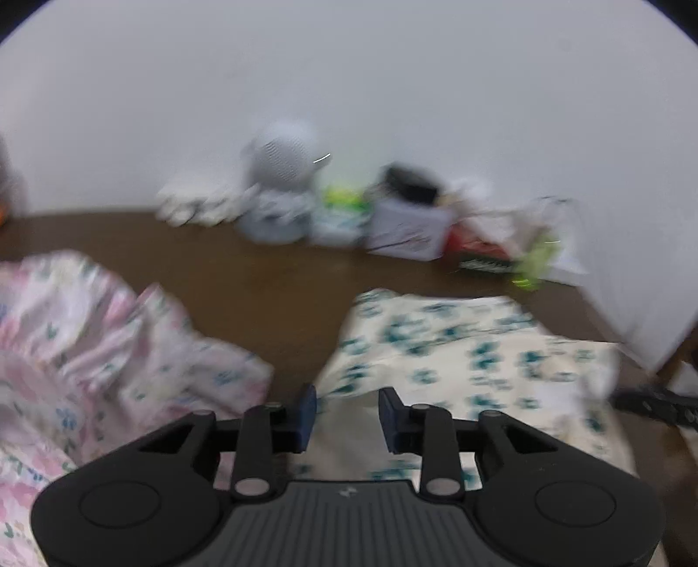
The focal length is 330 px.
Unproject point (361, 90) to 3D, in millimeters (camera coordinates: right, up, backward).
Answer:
(11, 250, -306)

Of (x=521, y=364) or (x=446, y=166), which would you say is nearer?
(x=521, y=364)

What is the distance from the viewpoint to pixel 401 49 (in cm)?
27.4

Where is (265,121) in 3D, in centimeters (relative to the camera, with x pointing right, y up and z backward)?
(-9.7, 21.4, -31.1)

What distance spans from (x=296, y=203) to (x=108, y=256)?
0.21 meters

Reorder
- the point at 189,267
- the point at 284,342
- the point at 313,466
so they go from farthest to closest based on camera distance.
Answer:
1. the point at 189,267
2. the point at 284,342
3. the point at 313,466

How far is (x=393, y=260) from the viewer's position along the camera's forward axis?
36.3cm

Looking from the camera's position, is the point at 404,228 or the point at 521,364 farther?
the point at 404,228

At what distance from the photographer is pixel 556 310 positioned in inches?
15.24

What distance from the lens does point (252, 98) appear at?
290 millimetres

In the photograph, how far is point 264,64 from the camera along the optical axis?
26.7 cm

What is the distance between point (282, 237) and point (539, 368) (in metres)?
0.29

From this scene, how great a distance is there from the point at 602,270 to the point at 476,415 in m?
0.59

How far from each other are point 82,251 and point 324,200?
27.9 centimetres

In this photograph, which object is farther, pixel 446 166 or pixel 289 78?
pixel 446 166

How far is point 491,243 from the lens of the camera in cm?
39.5

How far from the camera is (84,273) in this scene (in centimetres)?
10.5

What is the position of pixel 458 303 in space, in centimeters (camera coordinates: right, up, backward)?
(10.1, 0.6, -29.4)

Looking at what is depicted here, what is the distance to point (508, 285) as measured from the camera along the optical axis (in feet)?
1.30

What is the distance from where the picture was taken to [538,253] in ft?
1.29

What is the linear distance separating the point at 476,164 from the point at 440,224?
119 millimetres

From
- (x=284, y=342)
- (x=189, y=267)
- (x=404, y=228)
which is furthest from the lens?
(x=404, y=228)

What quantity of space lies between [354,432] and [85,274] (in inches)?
6.68
